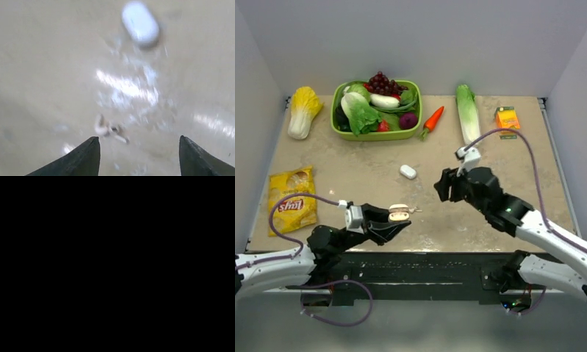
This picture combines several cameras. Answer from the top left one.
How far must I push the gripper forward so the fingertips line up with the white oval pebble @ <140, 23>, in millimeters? It's 205 mm.
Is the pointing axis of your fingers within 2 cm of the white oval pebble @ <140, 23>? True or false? false
